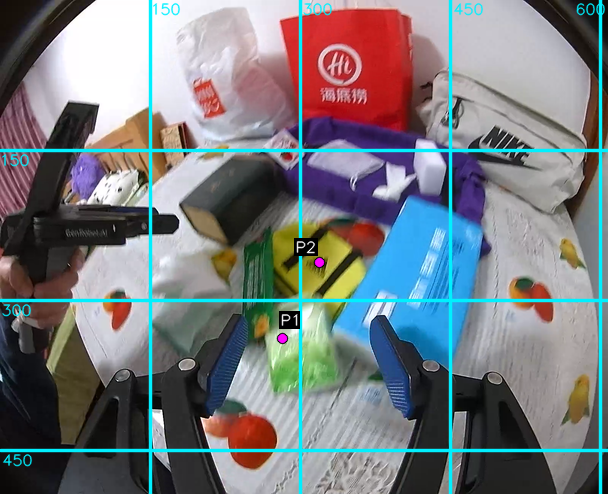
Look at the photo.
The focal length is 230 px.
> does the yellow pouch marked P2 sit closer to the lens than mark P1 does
no
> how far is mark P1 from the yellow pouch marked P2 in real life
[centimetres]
approximately 8.9 cm
